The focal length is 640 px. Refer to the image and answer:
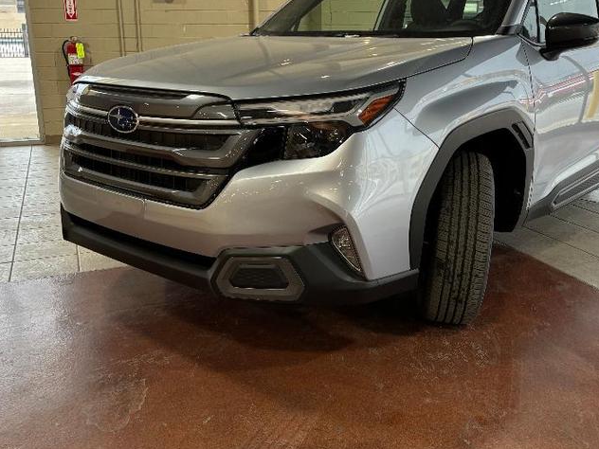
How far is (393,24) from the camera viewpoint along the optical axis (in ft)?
9.06

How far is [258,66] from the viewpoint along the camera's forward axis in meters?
2.16

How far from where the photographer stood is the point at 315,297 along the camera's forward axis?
2034 mm

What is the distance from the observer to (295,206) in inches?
75.7

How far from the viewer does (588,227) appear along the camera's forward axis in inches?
151

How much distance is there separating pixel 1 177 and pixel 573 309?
191 inches

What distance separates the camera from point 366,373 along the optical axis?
230cm

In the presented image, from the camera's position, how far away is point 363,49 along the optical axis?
2.27 m

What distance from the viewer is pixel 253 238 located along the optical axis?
78.3 inches

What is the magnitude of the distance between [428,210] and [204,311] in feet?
3.63

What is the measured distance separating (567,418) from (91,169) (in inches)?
72.7

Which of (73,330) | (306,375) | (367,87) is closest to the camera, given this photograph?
(367,87)

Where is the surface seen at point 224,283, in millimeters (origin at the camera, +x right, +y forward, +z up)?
(-234, 2054, -184)

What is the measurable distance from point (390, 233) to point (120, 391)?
1068 millimetres

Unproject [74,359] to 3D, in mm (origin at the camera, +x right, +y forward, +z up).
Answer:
(-838, 2505, -502)

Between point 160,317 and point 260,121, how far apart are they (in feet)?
4.00

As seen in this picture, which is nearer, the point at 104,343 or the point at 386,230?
the point at 386,230

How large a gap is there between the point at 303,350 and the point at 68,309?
1149 mm

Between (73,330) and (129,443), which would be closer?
(129,443)

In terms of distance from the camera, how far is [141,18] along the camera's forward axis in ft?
24.4

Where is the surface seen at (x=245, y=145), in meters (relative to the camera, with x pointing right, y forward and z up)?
(-0.16, 1.95, 0.24)

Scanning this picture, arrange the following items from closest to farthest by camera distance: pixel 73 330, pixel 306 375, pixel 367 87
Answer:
1. pixel 367 87
2. pixel 306 375
3. pixel 73 330

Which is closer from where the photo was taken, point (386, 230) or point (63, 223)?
point (386, 230)
